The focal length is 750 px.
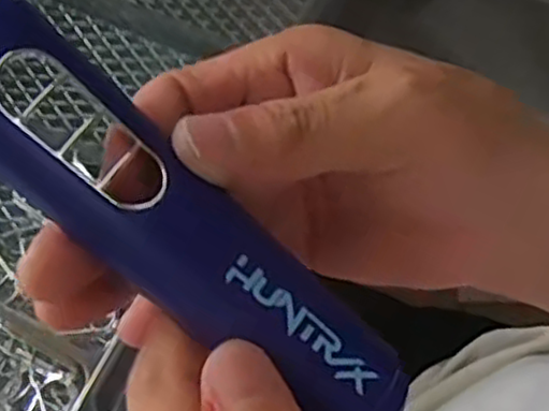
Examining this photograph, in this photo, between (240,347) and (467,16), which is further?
(467,16)

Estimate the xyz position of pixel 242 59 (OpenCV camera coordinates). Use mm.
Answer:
(-10, -44, 222)

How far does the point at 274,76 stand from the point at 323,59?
0.62 inches

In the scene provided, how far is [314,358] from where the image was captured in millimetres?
190

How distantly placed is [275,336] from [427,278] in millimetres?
83

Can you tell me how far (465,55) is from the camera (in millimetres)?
917

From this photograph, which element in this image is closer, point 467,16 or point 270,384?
point 270,384

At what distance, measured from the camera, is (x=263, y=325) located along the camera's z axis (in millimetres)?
189

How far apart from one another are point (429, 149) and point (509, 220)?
48 millimetres

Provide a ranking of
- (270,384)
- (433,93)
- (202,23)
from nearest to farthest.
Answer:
(270,384) < (433,93) < (202,23)

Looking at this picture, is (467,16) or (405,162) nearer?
(405,162)

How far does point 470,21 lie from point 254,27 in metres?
0.47

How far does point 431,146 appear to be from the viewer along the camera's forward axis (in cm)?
20.7

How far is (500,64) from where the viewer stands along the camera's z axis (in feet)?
2.96

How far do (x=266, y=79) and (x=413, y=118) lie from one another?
0.05m

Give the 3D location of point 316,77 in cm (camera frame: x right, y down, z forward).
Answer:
(1.2, -3.8, 22.2)

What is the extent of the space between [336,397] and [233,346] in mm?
31

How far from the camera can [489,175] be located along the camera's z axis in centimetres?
21.9

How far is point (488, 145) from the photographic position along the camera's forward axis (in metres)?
0.21

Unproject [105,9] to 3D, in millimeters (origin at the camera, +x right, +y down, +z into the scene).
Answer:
(-115, -134, 499)

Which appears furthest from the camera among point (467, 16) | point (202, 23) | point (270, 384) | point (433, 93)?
point (467, 16)

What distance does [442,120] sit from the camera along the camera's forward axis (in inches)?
8.02

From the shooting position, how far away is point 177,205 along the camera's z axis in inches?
7.33
